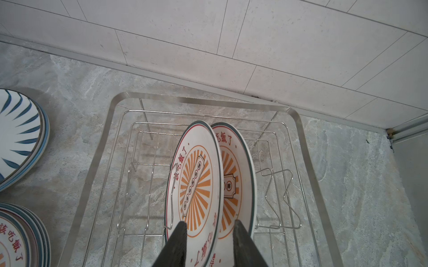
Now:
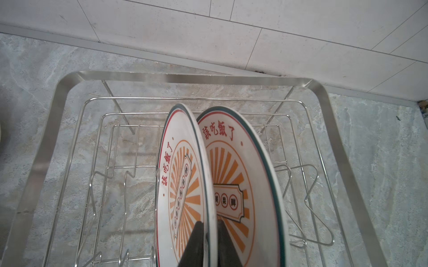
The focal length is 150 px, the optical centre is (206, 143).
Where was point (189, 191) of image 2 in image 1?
[201, 179]
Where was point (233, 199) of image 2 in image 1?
[228, 184]
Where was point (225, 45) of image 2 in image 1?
[228, 75]
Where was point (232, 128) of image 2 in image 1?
[230, 137]
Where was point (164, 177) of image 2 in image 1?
[176, 174]
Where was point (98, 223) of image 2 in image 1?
[121, 208]
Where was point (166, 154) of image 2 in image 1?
[181, 156]
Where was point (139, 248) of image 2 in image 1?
[151, 230]
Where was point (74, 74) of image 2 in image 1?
[122, 94]
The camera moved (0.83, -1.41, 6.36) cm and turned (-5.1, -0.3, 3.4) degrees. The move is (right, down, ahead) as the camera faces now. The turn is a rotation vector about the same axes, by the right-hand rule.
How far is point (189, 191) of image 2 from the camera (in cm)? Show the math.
Match in image 1: (201, 179)
Lens distortion: small
Corrected for the turn = (201, 179) rotated by (5.1, 0.3, -3.4) degrees = (204, 165)
Disparity in y = 165 - 191 = -26 px
Pixels from centre = 165 - 143 = 22 px
Depth = (focal length * move down - pixels from centre * move ahead) / disparity = (150 * (-1.41) - 22 * 6.36) / (-26) = (-211.5 - 139.92) / (-26) = -351.42 / (-26) = 13.5 cm
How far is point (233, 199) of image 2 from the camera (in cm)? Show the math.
Match in image 1: (228, 184)
Lens distortion: small
Corrected for the turn = (228, 184) rotated by (5.1, 0.3, -3.4) degrees = (230, 169)
Disparity in y = 169 - 199 = -30 px
Pixels from centre = 169 - 143 = 26 px
Depth = (focal length * move down - pixels from centre * move ahead) / disparity = (150 * (-1.41) - 26 * 6.36) / (-30) = (-211.5 - 165.36) / (-30) = -376.86 / (-30) = 12.6 cm
